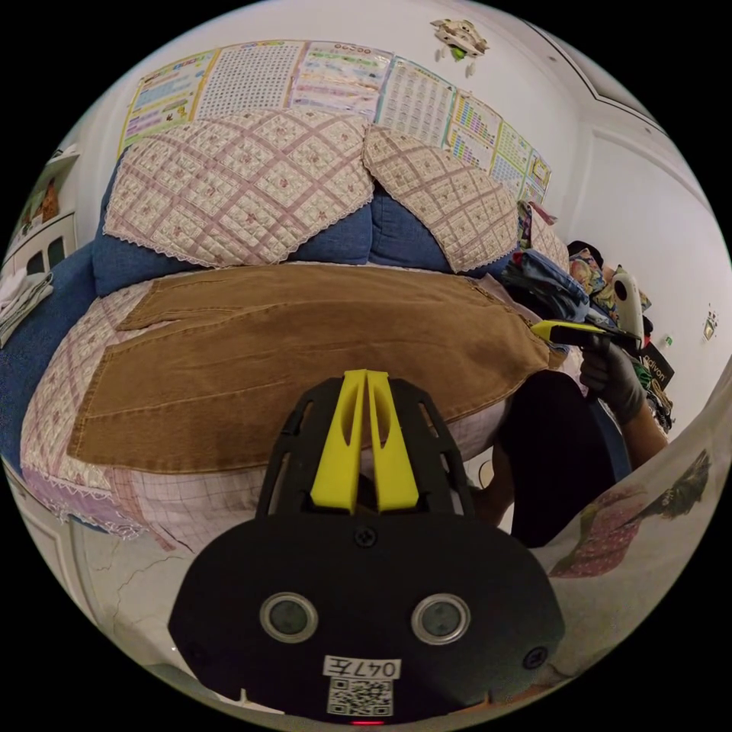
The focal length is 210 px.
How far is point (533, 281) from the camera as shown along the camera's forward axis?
101.0 centimetres

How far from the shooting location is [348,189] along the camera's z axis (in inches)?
34.36

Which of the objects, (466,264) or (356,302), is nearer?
(356,302)

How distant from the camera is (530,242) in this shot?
154.0cm

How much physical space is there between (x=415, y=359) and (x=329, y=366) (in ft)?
0.76

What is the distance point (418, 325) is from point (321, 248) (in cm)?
68.1

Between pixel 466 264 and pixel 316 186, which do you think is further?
pixel 466 264

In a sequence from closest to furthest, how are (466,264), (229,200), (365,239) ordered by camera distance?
(229,200) < (365,239) < (466,264)

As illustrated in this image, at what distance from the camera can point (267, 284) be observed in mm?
725

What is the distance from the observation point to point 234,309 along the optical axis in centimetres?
56.7

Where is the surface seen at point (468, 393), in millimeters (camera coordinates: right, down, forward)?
(277, 58, 547)

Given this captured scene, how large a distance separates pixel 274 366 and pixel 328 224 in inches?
32.75

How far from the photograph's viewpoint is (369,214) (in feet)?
3.34

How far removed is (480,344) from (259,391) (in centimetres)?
69.8

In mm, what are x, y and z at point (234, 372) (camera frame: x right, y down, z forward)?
(-292, 0, 421)

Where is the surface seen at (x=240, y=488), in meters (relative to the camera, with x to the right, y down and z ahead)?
(-0.225, 0.205, 0.309)

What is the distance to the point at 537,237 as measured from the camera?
4.990 ft

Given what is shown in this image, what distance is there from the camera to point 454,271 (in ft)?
4.35

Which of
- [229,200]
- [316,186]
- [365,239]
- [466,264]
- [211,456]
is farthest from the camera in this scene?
[466,264]

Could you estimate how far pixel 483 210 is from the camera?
1172 millimetres

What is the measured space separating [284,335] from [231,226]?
0.71 m

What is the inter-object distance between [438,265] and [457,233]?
0.864ft

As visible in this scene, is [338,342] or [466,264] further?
[466,264]
